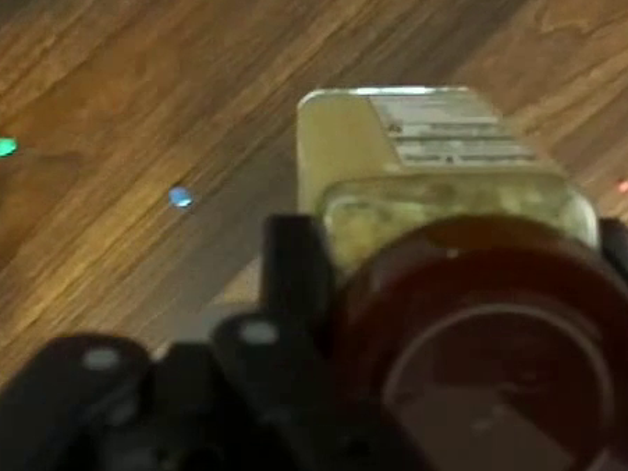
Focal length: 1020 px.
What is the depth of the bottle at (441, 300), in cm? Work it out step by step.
Real size ≈ 3.6 cm
Edges: (330, 321), (611, 269)
Apparent size = sqrt((611 - 330)^2 + (321 - 269)^2) = 286 px
Distance = focal length * real size / apparent size = 1020 * 3.6 / 286 = 12.8 cm
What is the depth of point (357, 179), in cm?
15.4
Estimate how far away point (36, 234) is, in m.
0.40
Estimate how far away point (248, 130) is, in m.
0.39
